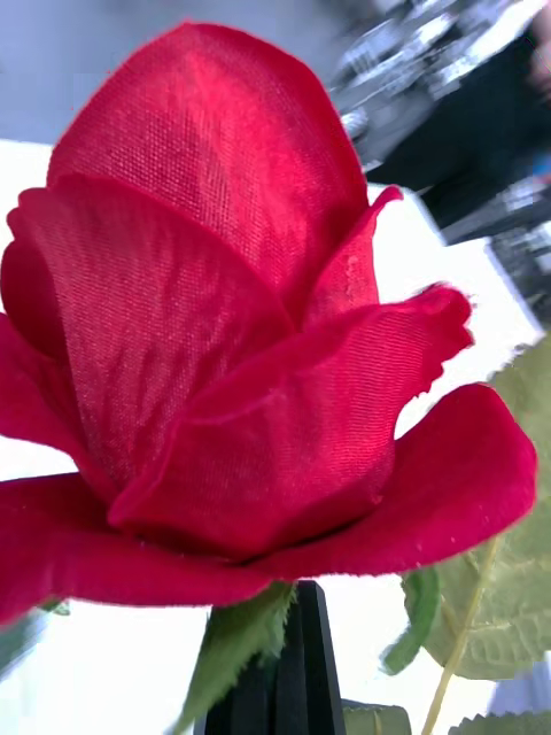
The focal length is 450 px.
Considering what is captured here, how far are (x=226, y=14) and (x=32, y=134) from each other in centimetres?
184.1

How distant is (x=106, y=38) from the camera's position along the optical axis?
1.786 meters

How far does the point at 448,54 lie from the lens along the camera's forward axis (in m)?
1.928

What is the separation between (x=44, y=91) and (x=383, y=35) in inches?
55.02

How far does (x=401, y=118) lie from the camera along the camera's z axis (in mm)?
2300

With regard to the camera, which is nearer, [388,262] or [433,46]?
[388,262]

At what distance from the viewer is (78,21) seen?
67.91 inches

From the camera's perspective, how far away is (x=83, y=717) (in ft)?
0.890

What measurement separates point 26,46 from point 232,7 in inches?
66.47

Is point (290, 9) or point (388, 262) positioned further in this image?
point (290, 9)

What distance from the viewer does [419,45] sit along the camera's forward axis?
1.925 meters

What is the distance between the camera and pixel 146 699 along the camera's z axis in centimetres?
29.5

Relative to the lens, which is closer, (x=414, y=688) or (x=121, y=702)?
(x=121, y=702)

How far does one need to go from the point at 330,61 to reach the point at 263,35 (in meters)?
0.777

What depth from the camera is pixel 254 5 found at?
9.438ft

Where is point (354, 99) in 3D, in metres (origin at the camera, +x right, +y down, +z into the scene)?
(0.384, -1.273, 2.114)

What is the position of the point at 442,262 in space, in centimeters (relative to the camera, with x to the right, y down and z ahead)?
(29.7, -18.5, 78.7)

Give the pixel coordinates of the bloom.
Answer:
(231, 322)
